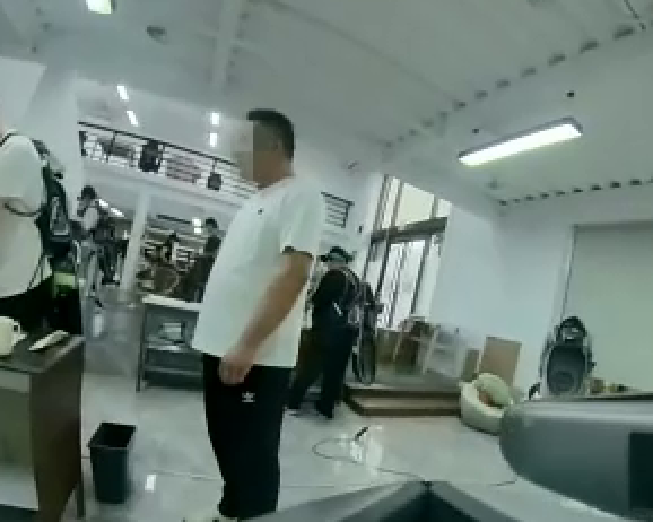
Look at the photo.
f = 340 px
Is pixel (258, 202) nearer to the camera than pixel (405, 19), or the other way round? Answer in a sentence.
Pixel (258, 202) is nearer the lens.
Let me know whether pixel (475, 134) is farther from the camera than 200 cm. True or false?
True.
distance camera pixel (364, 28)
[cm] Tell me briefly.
216 cm.
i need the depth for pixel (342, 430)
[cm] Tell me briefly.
Depth: 259 cm.
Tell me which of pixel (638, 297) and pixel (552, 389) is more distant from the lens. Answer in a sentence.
Pixel (638, 297) is further away.
